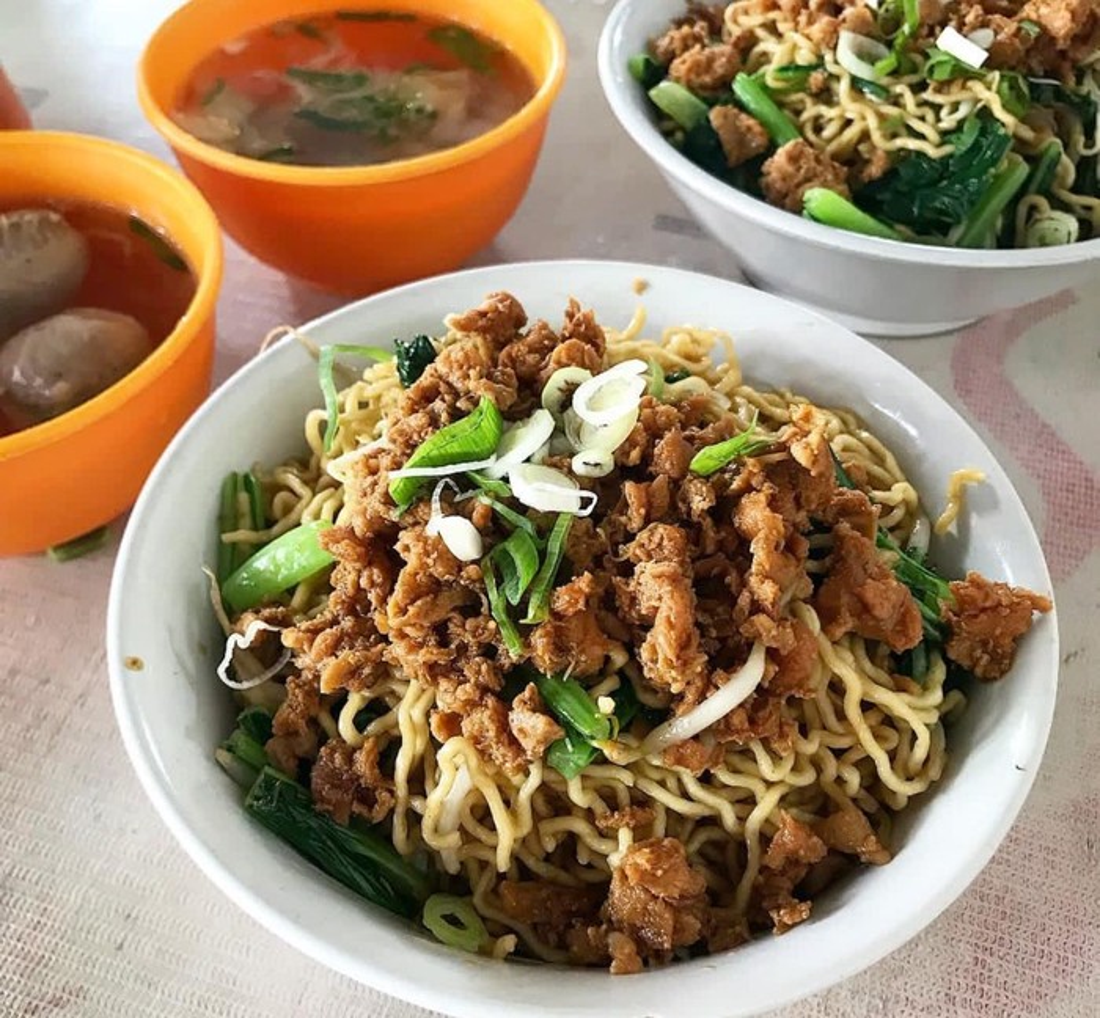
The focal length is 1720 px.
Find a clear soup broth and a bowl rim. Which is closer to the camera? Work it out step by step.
Clear soup broth: at (352, 90), depth: about 49.0 cm
Bowl rim: at (412, 982), depth: about 30.4 cm
Depths: 30.4 < 49.0
Answer: bowl rim
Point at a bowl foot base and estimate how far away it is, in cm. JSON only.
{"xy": [872, 322], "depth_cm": 45.0}
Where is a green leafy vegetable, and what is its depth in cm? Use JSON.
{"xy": [337, 845], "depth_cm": 33.7}
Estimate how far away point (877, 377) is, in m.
0.39
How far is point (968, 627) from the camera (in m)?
0.34
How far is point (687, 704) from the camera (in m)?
0.33
